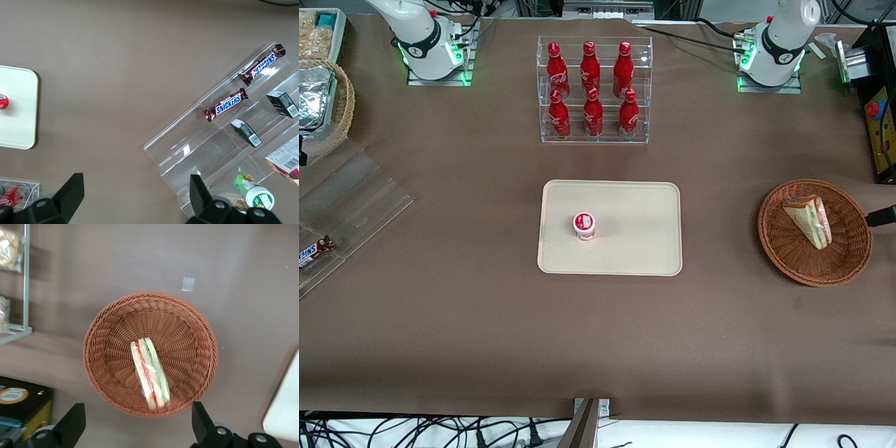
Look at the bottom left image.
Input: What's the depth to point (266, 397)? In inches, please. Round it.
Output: Maybe 19 in.
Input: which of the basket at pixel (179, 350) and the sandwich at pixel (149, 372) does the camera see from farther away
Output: That would be the basket.
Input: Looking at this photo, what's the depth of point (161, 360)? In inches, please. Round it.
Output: Looks like 17 in.
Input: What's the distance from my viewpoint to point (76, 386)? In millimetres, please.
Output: Point (76, 386) sits about 481 mm away.
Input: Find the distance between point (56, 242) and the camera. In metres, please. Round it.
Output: Close to 0.39 m.
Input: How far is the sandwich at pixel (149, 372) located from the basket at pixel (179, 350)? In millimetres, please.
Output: My estimate is 102 mm.
